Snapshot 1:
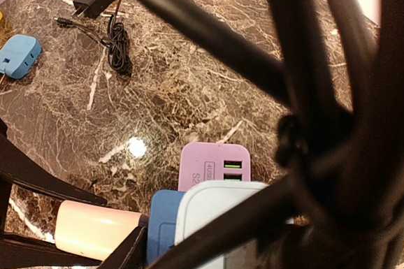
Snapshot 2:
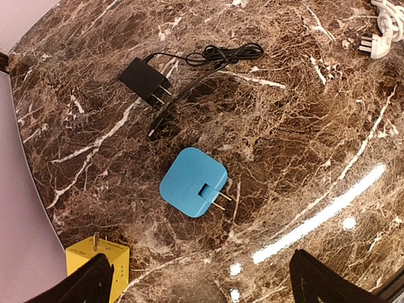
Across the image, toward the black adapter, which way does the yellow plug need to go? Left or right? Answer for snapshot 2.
Right

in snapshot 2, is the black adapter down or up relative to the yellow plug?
Up

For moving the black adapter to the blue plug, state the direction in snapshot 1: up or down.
Down

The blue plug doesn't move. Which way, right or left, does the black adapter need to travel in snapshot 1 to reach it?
Left

